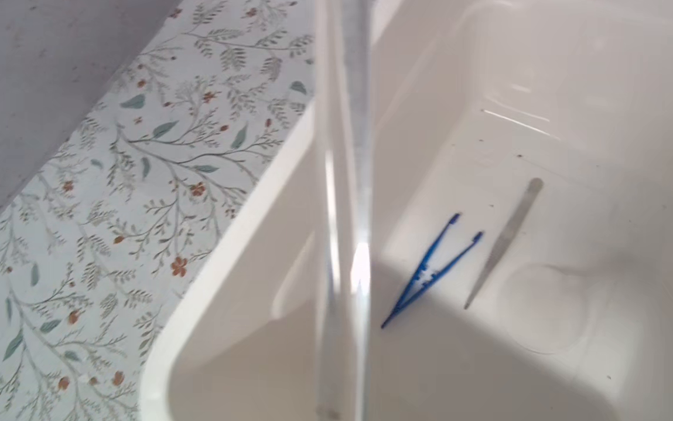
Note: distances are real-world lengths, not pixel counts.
Work out how far point (x=657, y=251) is from point (x=0, y=210).

Looks like 25.5 inches.

Checking: how far is point (x=456, y=340) from my camera right now?

Depth: 11.7 inches.

Is point (x=230, y=236) less than 10 inches away from where the picture was taken? (yes/no)

Yes.

Farther one, point (x=657, y=251) or point (x=0, y=210)?

Looks like point (x=0, y=210).

What's the z-distance of point (x=409, y=46) from the camera?

9.3 inches or so.

